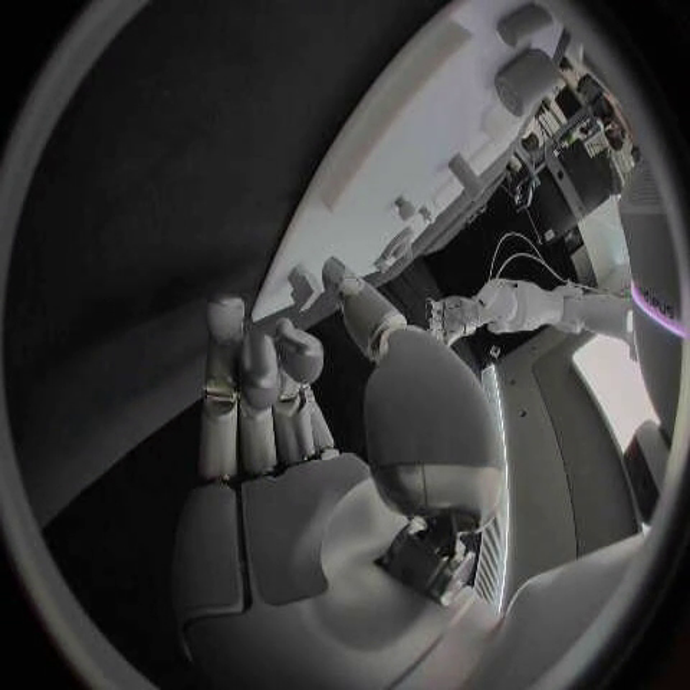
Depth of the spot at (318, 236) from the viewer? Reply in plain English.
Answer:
The depth is 136 mm.
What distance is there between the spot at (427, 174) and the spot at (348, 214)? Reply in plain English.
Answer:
89 mm
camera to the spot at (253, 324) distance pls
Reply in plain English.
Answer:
Somewhere near 183 mm.
